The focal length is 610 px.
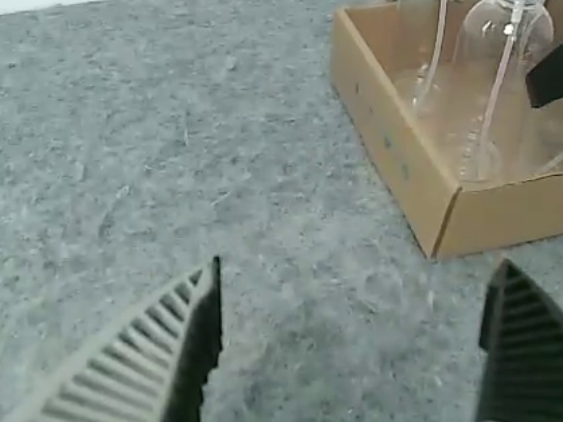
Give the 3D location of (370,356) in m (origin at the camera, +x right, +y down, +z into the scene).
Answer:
(0.034, 0.056, 0.238)

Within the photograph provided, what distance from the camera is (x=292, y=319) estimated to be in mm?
247

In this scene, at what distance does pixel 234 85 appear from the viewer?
0.335m

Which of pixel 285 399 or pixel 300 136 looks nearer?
pixel 285 399

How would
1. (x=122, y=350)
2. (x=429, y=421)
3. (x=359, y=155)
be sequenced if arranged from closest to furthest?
1. (x=122, y=350)
2. (x=429, y=421)
3. (x=359, y=155)

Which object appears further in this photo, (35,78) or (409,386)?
(35,78)

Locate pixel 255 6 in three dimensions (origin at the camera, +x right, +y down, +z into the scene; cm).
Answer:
(-1.6, -13.2, 38.4)

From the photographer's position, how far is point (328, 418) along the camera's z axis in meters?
0.224

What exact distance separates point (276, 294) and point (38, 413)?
16.9 centimetres

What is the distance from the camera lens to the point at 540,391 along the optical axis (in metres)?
0.091

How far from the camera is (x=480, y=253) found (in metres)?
0.266

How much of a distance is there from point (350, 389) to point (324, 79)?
0.579 feet

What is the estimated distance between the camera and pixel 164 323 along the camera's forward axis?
0.108m

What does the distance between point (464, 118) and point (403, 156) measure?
6.3 cm

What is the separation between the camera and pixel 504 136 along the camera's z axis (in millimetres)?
296

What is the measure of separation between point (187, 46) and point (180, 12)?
0.121 feet

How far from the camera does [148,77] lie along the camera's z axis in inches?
13.36

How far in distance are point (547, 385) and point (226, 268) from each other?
0.181 m

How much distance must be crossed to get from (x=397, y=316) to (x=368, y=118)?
0.100 m

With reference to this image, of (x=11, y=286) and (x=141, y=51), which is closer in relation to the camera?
(x=11, y=286)

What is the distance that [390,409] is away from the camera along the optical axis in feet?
0.742

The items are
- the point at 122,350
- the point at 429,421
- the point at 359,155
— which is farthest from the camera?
the point at 359,155

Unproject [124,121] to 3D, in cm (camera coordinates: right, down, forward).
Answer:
(-8.2, -4.7, 31.6)
